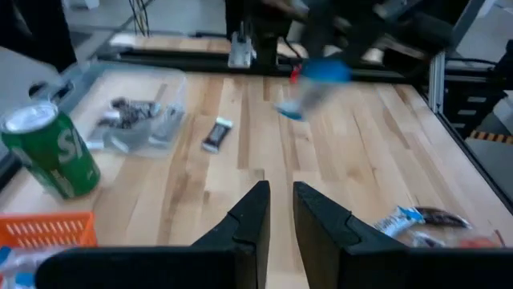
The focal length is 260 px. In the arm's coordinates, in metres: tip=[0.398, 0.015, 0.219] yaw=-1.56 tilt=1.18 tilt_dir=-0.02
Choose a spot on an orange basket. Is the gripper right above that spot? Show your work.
Orange basket: pixel (62, 229)
Going straight down, the gripper lands: below the picture
Error right in the picture ~ -0.214 m
Error up in the picture ~ 0.079 m
Picture right, in the arm's axes = (cos(yaw), sin(yaw)) = (cos(-1.56), sin(-1.56)) = (0.011, -1.000)
Picture up, in the arm's axes = (-sin(yaw), cos(yaw)) = (1.000, 0.011)
Move = error right * picture right + error up * picture up = -0.214 * (0.011, -1.000) + 0.079 * (1.000, 0.011) = (0.077, 0.215) m
Goal = tip + move = (0.398, 0.015) + (0.077, 0.215) = (0.475, 0.230) m
Length of the move = sqrt(0.077**2 + 0.215**2) = 0.228 m
Lined up (within 0.02 m)? 0.228 >= 0.02, so no
